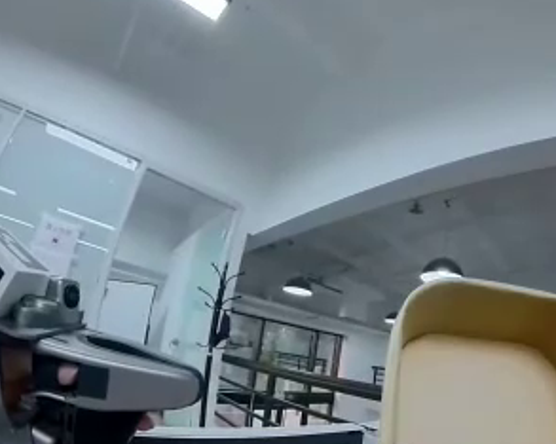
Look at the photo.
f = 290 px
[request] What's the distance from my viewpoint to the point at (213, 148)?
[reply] 2.98 m
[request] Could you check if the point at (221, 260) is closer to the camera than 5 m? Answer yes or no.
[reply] yes
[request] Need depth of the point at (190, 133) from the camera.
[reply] 2.90 m
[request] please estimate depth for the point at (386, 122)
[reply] 1.90 m
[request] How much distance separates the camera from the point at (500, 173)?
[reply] 1.20 m
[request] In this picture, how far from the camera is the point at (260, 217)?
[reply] 2.98 m
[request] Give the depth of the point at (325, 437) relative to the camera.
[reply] 0.30 m
